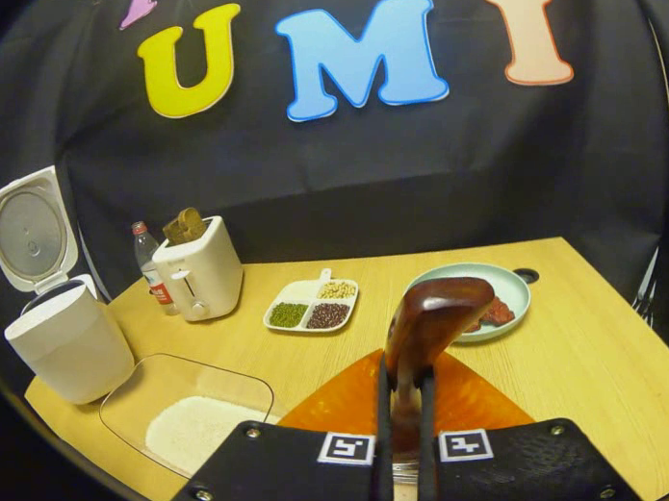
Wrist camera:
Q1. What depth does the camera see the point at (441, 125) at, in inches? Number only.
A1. 21.8

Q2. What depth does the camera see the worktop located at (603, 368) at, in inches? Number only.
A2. 9.1

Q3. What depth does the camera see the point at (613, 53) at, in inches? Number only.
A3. 13.6

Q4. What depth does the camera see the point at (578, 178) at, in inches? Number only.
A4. 20.1

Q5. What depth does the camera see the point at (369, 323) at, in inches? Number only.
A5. 18.5

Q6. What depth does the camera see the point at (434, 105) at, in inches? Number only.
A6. 21.3

